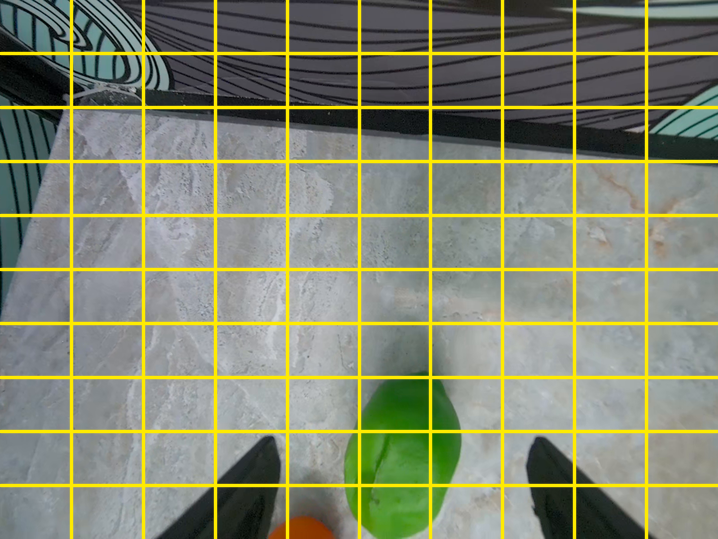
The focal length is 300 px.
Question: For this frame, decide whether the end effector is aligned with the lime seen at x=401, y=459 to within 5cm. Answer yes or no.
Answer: yes

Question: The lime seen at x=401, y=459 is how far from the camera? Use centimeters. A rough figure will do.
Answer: ~12cm

